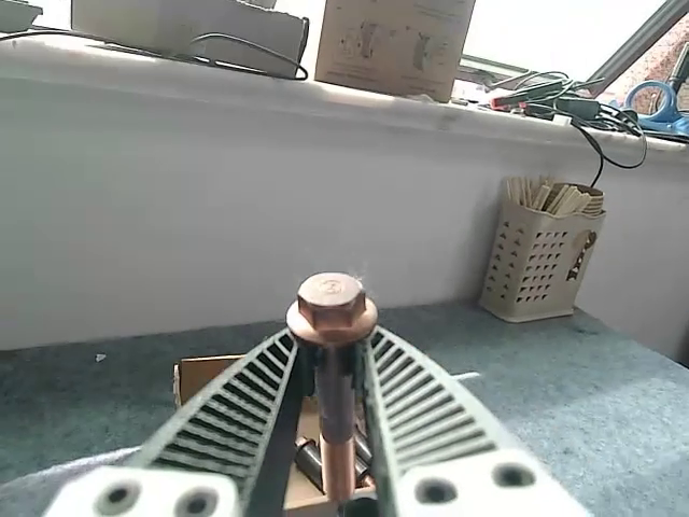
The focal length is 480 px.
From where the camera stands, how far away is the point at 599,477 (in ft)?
1.342

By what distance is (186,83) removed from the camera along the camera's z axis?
383 millimetres

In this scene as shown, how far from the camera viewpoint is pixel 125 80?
14.41 inches

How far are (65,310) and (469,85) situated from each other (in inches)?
30.86

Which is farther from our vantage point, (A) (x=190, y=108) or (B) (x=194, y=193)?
(B) (x=194, y=193)

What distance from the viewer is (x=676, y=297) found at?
3.141ft

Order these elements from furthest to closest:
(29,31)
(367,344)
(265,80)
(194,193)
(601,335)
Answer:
1. (601,335)
2. (194,193)
3. (265,80)
4. (29,31)
5. (367,344)

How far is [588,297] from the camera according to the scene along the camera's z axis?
0.811 m

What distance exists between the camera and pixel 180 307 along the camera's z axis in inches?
19.88

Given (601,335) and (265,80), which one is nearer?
(265,80)

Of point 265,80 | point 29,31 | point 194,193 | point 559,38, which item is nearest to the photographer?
point 29,31

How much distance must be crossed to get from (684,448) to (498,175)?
1.190 ft

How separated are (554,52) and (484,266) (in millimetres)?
587

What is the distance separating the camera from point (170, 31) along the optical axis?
0.379 m

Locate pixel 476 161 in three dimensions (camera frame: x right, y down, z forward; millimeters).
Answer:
(166, -123, 611)

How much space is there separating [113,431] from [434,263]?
428 mm

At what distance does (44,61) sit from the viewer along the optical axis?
1.114ft

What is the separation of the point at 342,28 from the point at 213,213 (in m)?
0.231

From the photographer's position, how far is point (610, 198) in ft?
2.381

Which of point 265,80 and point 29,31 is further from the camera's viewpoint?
point 265,80

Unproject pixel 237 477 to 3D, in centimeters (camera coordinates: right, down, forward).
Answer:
(-1.8, 3.6, 8.0)

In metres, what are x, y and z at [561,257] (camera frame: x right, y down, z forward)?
(0.292, -0.001, 0.656)

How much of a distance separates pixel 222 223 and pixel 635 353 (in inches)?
21.76
